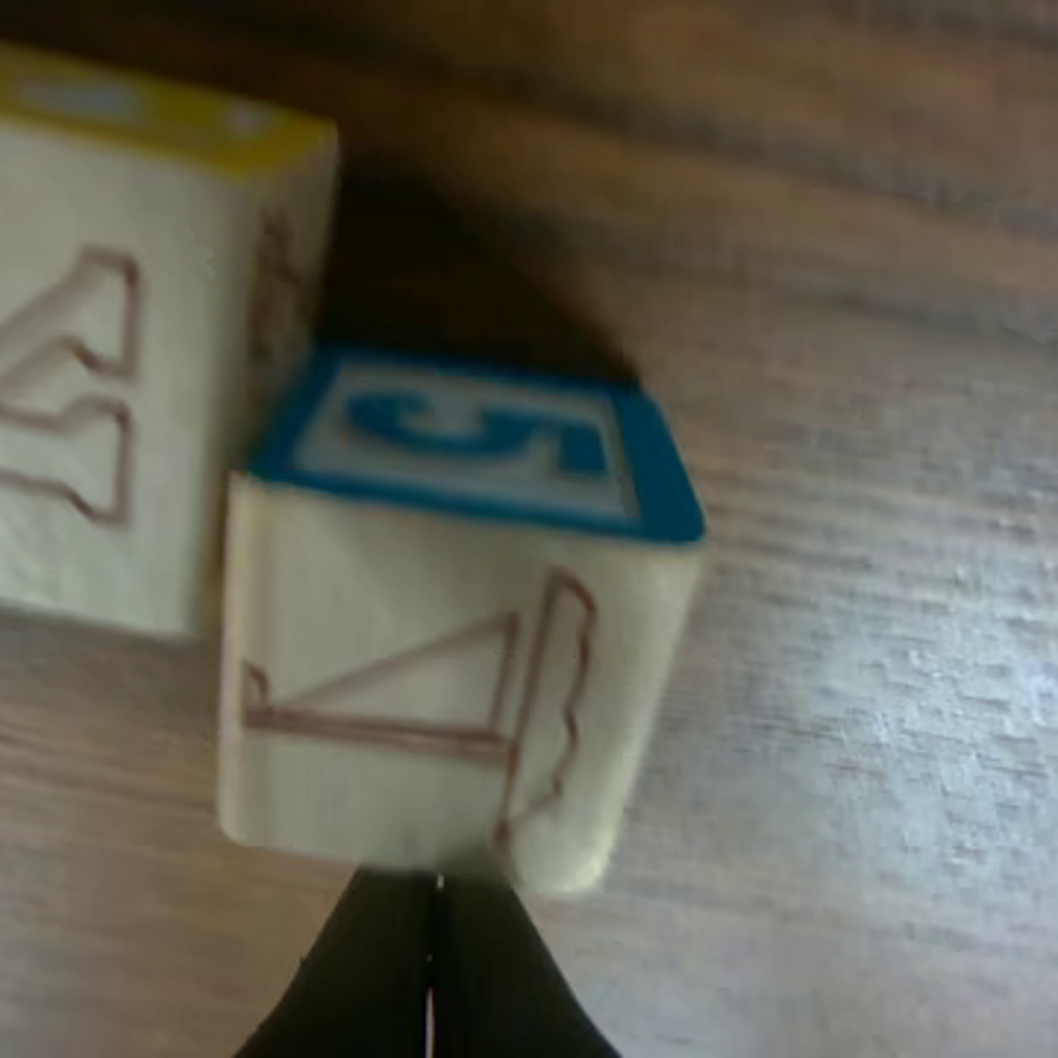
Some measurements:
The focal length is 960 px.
What gripper opening do I need for the block seen at (465, 527)?
Options: 0.3 inches | 1.1 inches | 0.6 inches | 2.1 inches

1.1 inches

I'd like the real length of the block seen at (465, 527), please.
Options: 1.5 inches | 2.3 inches

1.5 inches

What's the z-distance of the block seen at (465, 527) from the camera?
Options: 2.2 inches | 11.2 inches | 3.7 inches | 6.5 inches

2.2 inches

